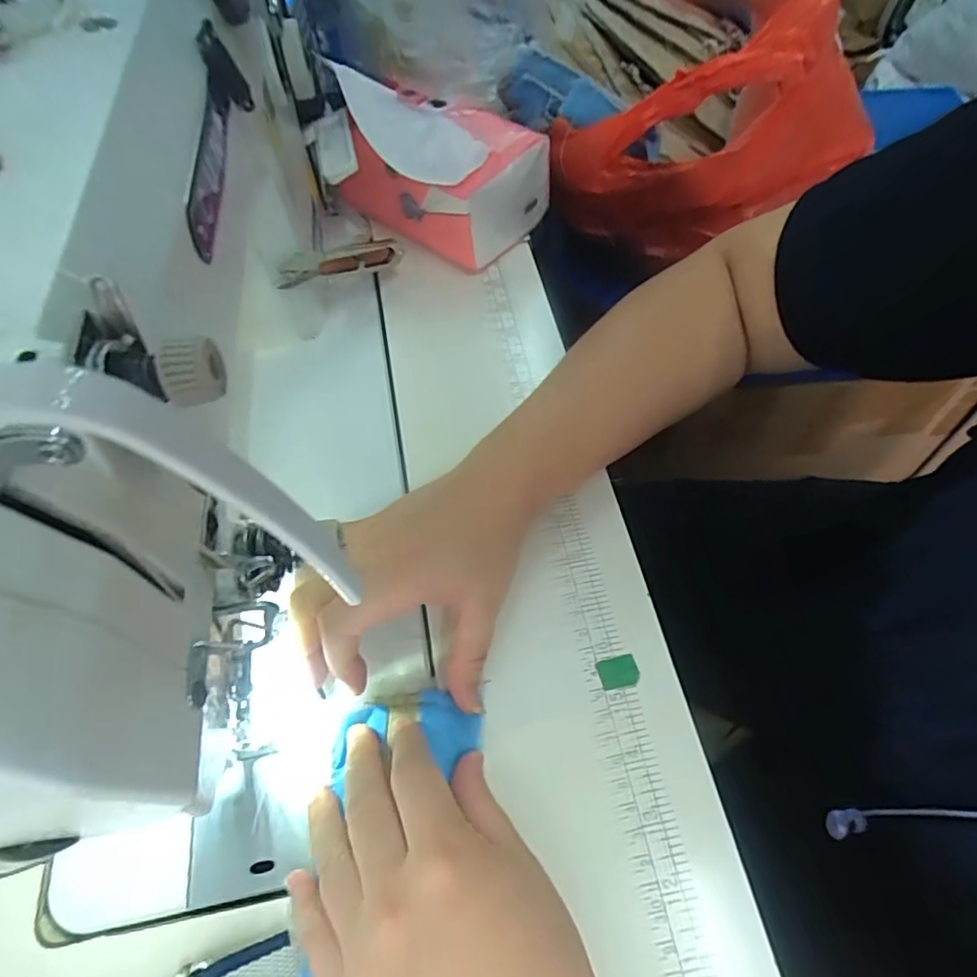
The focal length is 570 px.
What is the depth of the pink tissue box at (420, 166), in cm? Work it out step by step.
Endpoints: (318, 135), (548, 208)
True span ≈ 18.3 cm
Apparent span = √((548 - 318)² + (208 - 135)²) = 241 px
Distance from the camera = focal length · true span / apparent span = 570 · 18.3 / 241 = 43.3 cm
